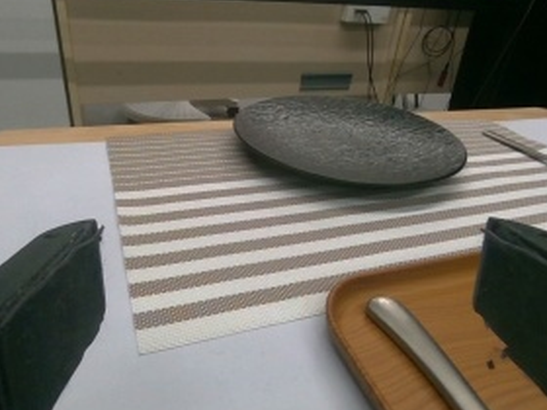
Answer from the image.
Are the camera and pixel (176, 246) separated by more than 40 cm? no
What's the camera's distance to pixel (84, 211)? 27.7 cm
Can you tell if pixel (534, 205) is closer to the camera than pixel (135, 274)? no
